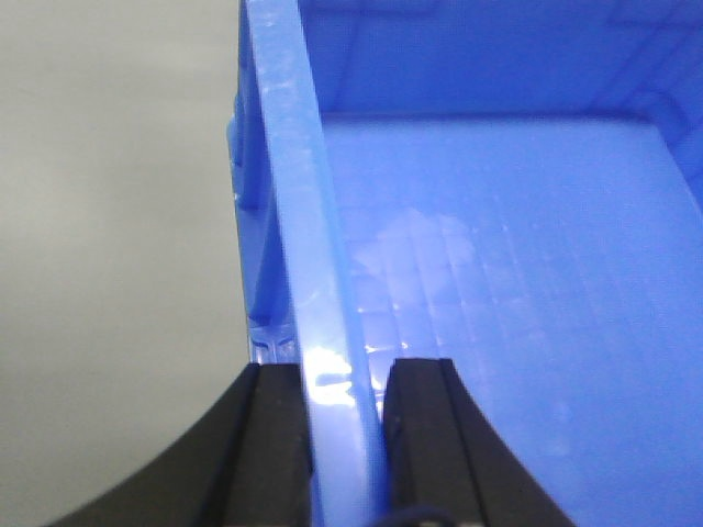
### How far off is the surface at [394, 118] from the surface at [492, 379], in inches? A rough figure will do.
7 inches or so.

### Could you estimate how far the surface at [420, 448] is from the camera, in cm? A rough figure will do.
Maybe 9 centimetres.

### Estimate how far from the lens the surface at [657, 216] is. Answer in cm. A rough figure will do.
Its depth is about 38 centimetres.

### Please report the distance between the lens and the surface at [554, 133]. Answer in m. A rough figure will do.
Approximately 0.39 metres.

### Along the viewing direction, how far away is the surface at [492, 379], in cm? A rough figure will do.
It's about 30 centimetres away.

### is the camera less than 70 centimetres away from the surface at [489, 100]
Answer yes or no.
Yes.

